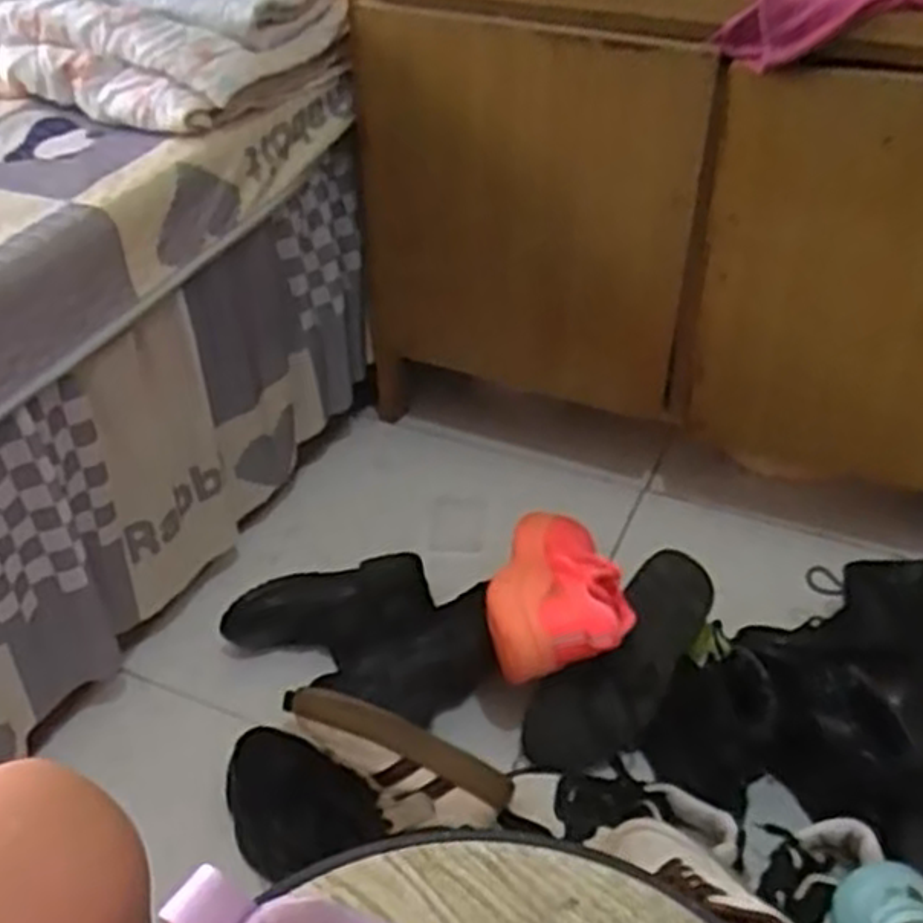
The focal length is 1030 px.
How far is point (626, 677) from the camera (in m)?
0.94
